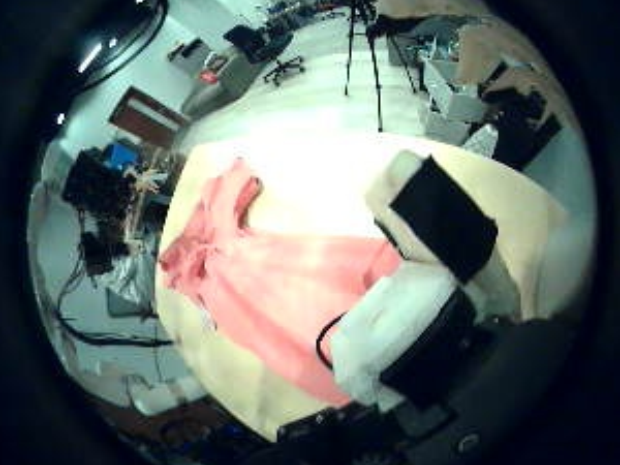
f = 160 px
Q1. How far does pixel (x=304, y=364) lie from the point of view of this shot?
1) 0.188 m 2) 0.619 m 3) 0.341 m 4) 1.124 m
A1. 1

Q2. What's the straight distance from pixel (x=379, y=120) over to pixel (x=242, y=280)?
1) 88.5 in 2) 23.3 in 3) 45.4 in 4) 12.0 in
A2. 3

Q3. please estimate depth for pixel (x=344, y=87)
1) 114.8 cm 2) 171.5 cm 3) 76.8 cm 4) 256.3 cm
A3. 1

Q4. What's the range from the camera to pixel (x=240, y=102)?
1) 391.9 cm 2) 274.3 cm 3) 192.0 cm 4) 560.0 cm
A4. 3

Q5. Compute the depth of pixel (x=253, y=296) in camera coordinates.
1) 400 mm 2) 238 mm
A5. 2

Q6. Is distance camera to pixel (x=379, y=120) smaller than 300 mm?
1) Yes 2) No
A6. 2

